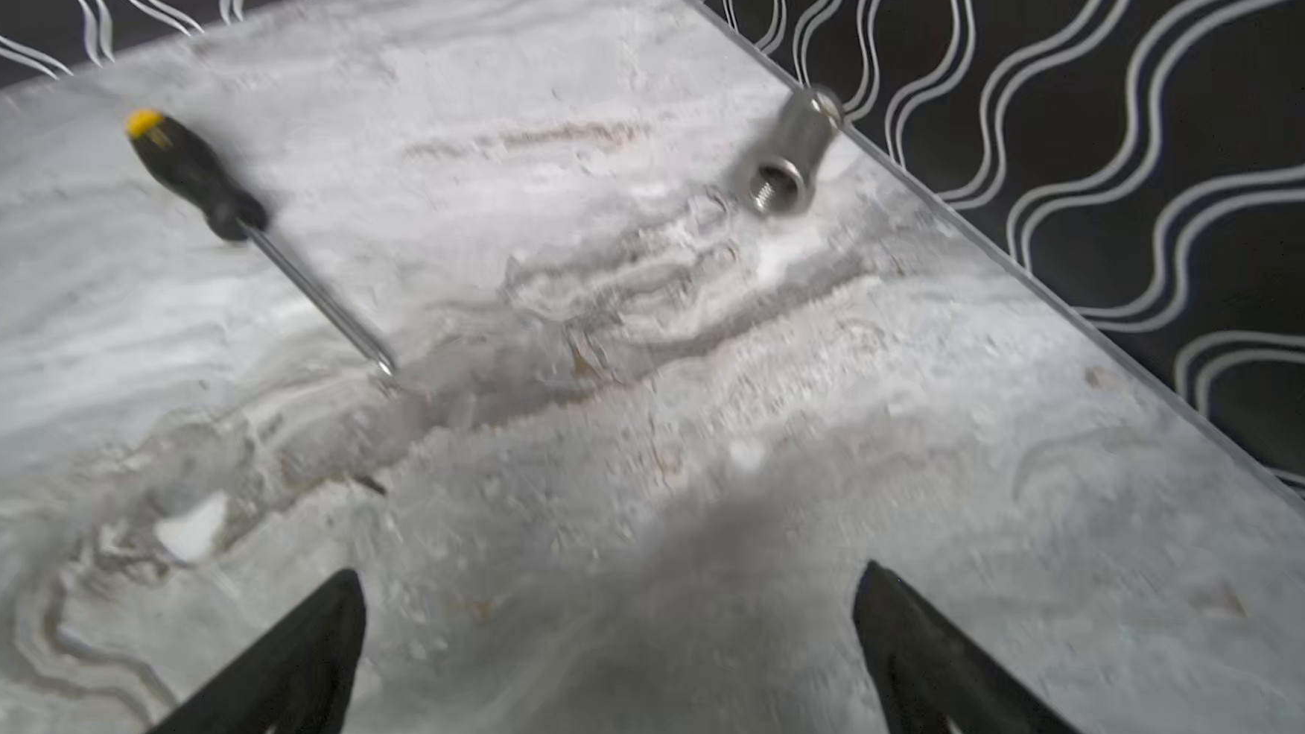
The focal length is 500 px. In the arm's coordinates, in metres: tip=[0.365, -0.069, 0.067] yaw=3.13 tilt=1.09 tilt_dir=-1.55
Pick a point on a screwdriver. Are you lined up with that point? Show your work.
Screwdriver: at (196, 179)
Where the gripper would land if lowered straight down: (631, 633)
Gap right in the picture ~ -0.200 m
Gap up in the picture ~ 0.166 m
Picture right, in the arm's axes = (cos(yaw), sin(yaw)) = (cos(3.13), sin(3.13)) = (-1.000, 0.012)
Picture up, in the arm's axes = (-sin(yaw), cos(yaw)) = (-0.012, -1.000)
Move = gap right * picture right + gap up * picture up = -0.200 * (-1.000, 0.012) + 0.166 * (-0.012, -1.000) = (0.198, -0.168) m
Goal = tip + move = (0.365, -0.069) + (0.198, -0.168) = (0.563, -0.237) m
Distance to move = sqrt(0.198**2 + (-0.168)**2) = 0.260 m
Lined up (within 0.02 m)? 0.260 >= 0.02, so no
